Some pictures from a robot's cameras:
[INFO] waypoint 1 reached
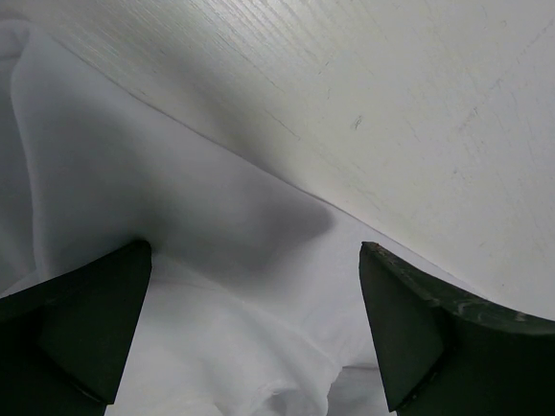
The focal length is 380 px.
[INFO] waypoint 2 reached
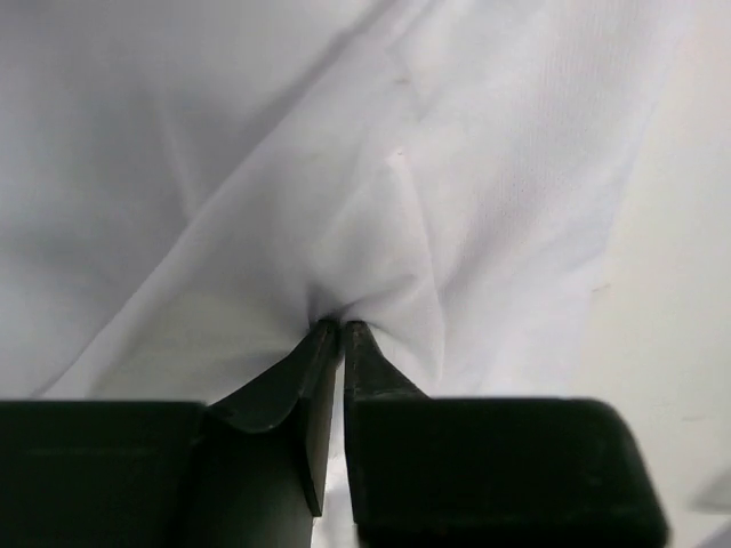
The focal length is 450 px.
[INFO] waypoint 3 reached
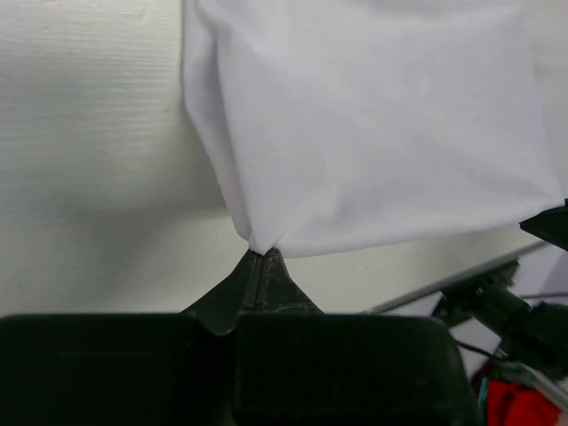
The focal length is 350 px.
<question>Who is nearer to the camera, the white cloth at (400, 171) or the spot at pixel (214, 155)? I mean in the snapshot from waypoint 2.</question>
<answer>The spot at pixel (214, 155), by the look of it.</answer>
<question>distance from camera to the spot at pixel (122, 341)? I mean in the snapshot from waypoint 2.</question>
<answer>13.0 centimeters.</answer>
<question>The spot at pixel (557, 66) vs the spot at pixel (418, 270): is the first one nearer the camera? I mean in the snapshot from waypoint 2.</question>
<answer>Yes.</answer>
